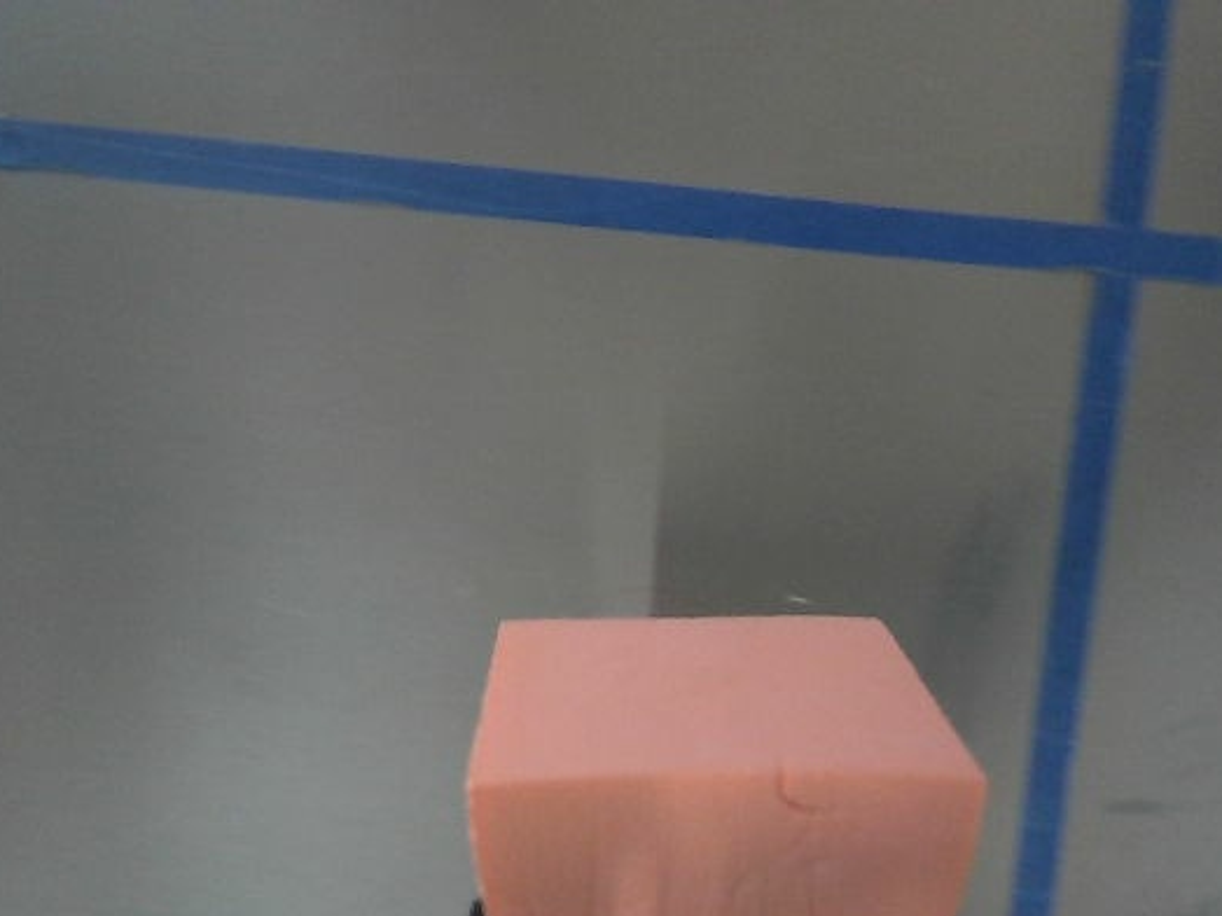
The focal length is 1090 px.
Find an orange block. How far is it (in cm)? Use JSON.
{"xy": [725, 812], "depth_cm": 12.2}
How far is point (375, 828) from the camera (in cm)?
23.7
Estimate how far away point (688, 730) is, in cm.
13.0
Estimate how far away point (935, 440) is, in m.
0.227
